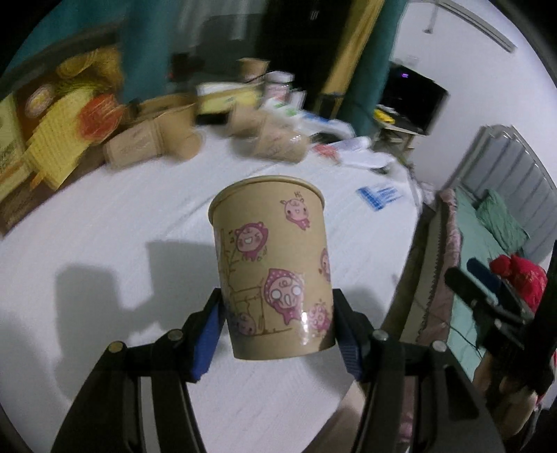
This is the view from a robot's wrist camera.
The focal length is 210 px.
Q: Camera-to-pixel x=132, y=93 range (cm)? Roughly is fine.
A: 30 centimetres
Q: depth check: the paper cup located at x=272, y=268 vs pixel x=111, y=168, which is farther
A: pixel x=111, y=168
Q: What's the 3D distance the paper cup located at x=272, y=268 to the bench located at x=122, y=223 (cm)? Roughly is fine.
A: 24 centimetres
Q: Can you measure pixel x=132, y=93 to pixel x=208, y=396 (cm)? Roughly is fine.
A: 53 centimetres
